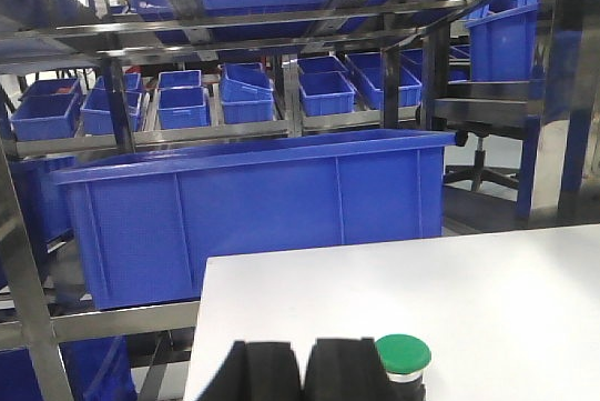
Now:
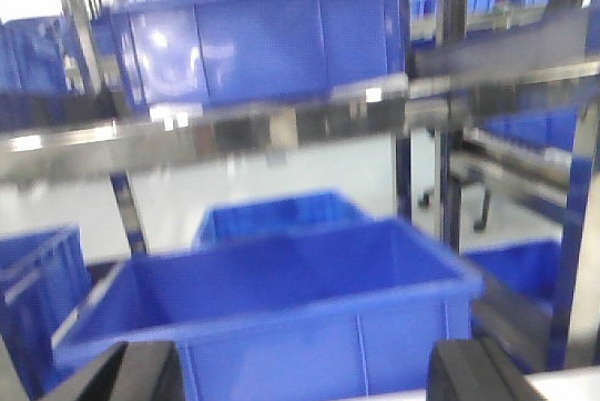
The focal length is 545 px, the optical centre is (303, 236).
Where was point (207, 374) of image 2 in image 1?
[194, 209]
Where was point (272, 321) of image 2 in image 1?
[256, 157]
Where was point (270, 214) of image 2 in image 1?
hidden
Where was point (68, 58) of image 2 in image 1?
out of view
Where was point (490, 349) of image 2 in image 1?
on the gripper
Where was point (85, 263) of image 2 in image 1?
hidden
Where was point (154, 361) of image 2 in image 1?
on the gripper
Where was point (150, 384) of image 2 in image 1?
on the gripper
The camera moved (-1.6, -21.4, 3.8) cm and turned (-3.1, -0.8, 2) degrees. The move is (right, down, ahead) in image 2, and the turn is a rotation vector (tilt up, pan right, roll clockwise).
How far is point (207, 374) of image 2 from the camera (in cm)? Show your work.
In image 1: (194, 209)
Lens distortion: small
Corrected for the turn = (194, 209) rotated by (3.1, 0.8, -2) degrees = (200, 183)
Shift in y = 183 - 374 = -191 px
Pixels from centre = 183 - 236 = -53 px
Depth = (focal length * move down - pixels from centre * move ahead) / shift = (545 * (-21.4) - (-53) * 3.8) / (-191) = (-11663 - (-201.4)) / (-191) = -11461.6 / (-191) = 60.0 cm
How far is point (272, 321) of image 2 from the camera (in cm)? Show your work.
In image 1: (256, 157)
Lens distortion: small
Corrected for the turn = (256, 157) rotated by (3.1, 0.8, -2) degrees = (260, 128)
Shift in y = 128 - 321 = -193 px
Pixels from centre = 128 - 236 = -108 px
Depth = (focal length * move down - pixels from centre * move ahead) / shift = (545 * (-21.4) - (-108) * 3.8) / (-193) = (-11663 - (-410.4)) / (-193) = -11252.6 / (-193) = 58.3 cm
